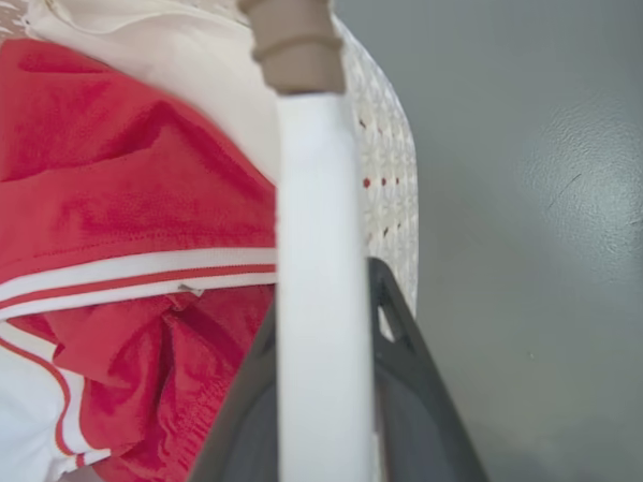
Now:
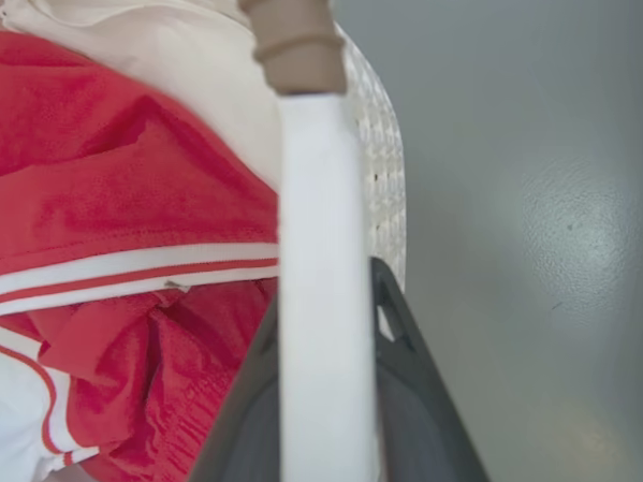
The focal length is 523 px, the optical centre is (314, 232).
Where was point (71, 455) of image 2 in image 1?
[83, 457]
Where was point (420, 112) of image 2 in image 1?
[429, 105]
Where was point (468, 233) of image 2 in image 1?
[481, 225]
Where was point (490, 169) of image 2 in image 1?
[500, 159]
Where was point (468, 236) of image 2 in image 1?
[481, 228]
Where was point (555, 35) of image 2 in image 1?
[561, 24]
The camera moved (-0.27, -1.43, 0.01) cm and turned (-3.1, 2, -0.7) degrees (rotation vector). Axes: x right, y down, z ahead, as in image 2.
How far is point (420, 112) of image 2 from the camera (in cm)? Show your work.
Same point in image 1: (429, 105)
Lens distortion: small
Without the rotation = (429, 105) rotated by (3.1, -2, 0.7) degrees = (413, 77)
Shift in y = 77 - 112 = -35 px
Pixels from centre = 77 - 232 = -155 px
Depth = (focal length · move down - pixels from centre · move ahead) / shift = (523 · (-1.43) - (-155) · 0.01) / (-35) = (-747.89 - (-1.55)) / (-35) = -746.34 / (-35) = 21.3 cm
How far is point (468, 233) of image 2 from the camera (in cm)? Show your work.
Same point in image 1: (481, 225)
Lens distortion: small
Without the rotation = (481, 225) rotated by (3.1, -2, 0.7) degrees = (462, 199)
Shift in y = 199 - 233 = -34 px
Pixels from centre = 199 - 232 = -33 px
Depth = (focal length · move down - pixels from centre · move ahead) / shift = (523 · (-1.43) - (-33) · 0.01) / (-34) = (-747.89 - (-0.33)) / (-34) = -747.56 / (-34) = 22.0 cm
